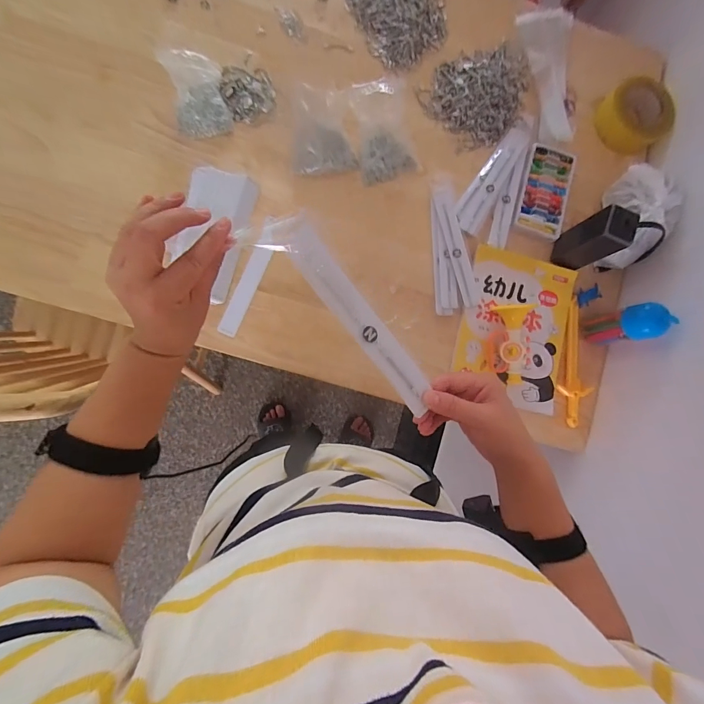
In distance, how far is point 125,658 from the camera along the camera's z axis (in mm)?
176

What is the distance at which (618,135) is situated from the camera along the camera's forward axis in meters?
0.68

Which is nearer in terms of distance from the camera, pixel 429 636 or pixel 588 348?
pixel 429 636

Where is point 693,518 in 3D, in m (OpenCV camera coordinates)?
(0.423, 0.207, 0.460)

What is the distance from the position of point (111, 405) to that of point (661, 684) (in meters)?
0.41

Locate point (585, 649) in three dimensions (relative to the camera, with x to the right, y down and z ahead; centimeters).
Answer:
(12.9, 16.4, 20.4)

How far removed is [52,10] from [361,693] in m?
0.95

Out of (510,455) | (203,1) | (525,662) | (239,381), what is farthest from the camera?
(239,381)

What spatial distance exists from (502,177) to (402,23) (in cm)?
31.9

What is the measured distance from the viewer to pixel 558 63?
69.0cm

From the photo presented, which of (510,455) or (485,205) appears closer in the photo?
(510,455)

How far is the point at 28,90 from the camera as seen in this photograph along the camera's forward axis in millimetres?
578

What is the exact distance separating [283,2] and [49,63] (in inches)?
15.43

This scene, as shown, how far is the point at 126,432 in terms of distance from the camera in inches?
12.01

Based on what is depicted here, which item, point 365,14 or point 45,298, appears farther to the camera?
point 365,14

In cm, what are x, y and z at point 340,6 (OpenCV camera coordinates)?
(-2.0, -60.4, 66.2)

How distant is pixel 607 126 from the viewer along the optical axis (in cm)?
68.6

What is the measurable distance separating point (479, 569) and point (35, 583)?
28.5 centimetres

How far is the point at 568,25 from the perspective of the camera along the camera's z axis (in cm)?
69.1

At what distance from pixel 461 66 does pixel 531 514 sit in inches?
29.14

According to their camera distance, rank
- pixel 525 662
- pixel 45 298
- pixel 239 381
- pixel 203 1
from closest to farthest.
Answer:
pixel 525 662, pixel 45 298, pixel 203 1, pixel 239 381

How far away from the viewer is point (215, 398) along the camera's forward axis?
1241 mm

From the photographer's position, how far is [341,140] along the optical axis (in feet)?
2.03
